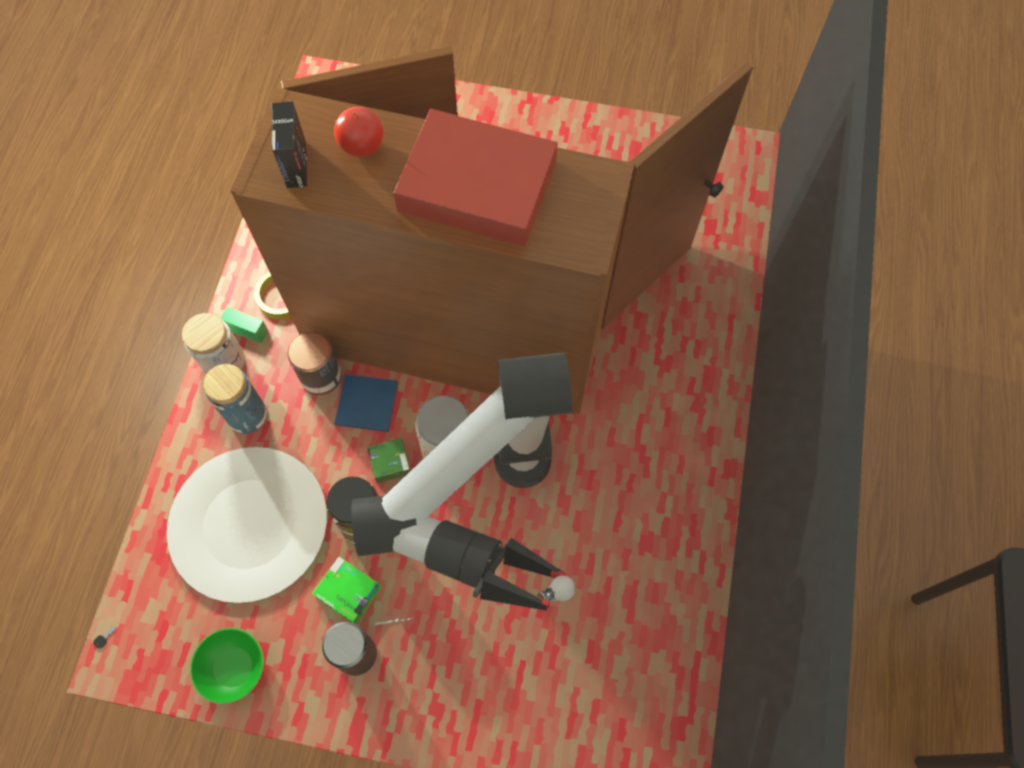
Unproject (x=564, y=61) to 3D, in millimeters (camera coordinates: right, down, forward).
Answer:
(169, -1036, 2962)

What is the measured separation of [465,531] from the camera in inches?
45.81

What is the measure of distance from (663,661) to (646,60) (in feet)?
6.961

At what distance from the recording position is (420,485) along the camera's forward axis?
3.782 ft

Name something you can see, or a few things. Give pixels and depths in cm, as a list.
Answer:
- box [389, 460]: 155.3 cm
- jar [235, 399]: 147.3 cm

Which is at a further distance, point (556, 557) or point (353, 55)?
point (353, 55)

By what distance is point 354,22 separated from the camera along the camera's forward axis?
3023mm

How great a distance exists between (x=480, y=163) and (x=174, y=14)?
2336mm

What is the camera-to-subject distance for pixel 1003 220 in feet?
8.963

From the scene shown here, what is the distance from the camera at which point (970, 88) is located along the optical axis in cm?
292.3

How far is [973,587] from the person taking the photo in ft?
7.580

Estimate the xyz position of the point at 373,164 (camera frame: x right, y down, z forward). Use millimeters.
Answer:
(-185, -293, 1232)

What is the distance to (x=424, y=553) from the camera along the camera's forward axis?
1161 millimetres

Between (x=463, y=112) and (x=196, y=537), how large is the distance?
3.197ft

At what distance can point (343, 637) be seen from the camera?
1350mm

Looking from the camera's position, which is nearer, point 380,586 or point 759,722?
point 759,722

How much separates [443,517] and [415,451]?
12.7cm

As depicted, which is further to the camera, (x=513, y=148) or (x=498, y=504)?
(x=498, y=504)
